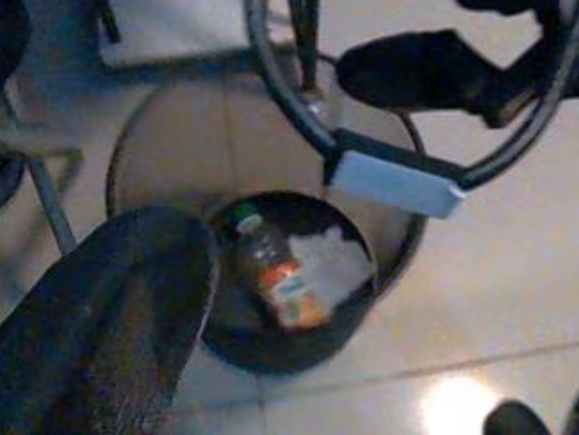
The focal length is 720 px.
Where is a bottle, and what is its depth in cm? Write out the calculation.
Location: (268, 262)
Edge pixels: (235, 209), (302, 328)
Size in pixels = sqrt((302 - 235)^2 + (328 - 209)^2) = 137 px
Real size ≈ 14.0 cm
Distance = focal length * real size / size in pixels = 720 * 14.0 / 137 = 73.6 cm
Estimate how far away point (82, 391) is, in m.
0.07
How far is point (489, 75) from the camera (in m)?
0.23
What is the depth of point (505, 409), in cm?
72.7
